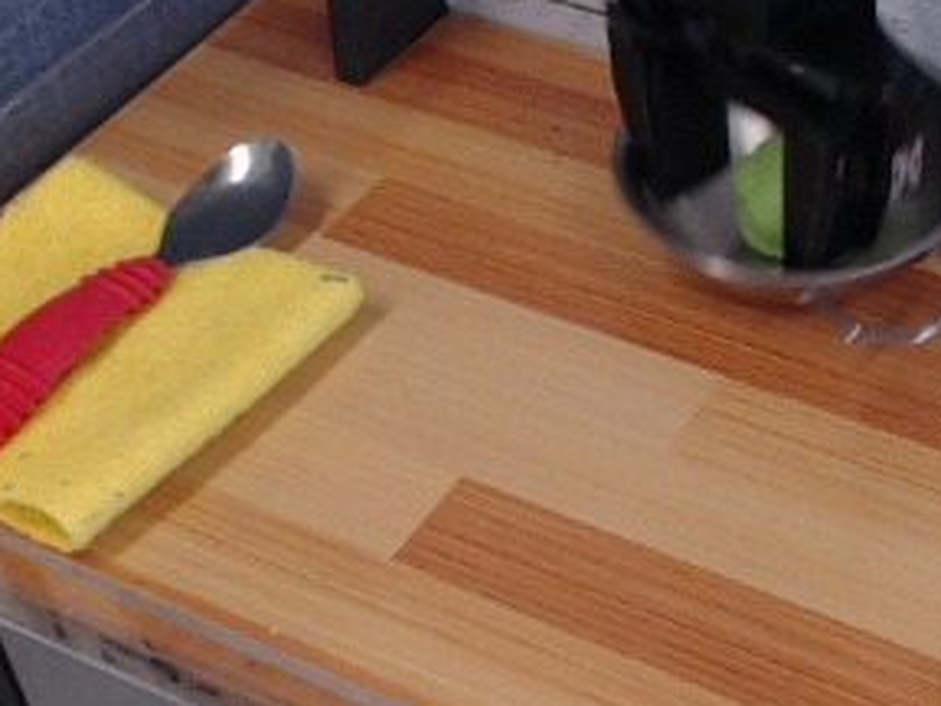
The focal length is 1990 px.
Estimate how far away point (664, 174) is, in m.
0.525
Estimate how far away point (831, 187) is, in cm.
46.7
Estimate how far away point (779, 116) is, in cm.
48.1
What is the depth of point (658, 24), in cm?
49.9
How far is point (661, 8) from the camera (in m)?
0.497
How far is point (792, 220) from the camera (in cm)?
48.3
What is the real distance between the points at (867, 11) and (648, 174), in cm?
8.2
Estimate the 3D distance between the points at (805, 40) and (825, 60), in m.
0.009
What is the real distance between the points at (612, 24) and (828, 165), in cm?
7.5
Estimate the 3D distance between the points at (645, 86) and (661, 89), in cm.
0.6
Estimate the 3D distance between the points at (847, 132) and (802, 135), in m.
0.011
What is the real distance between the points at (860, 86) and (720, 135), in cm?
8.9
